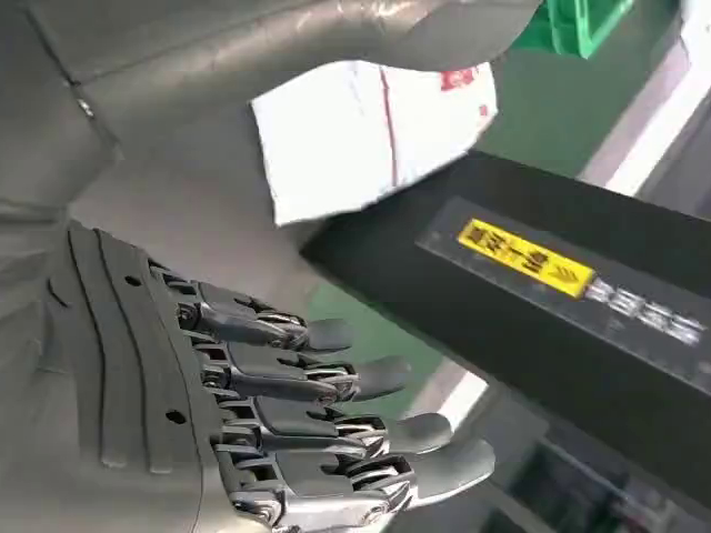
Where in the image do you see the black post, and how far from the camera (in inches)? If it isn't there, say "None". <606, 322>, 10.5 inches
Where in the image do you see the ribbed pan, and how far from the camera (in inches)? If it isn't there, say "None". None
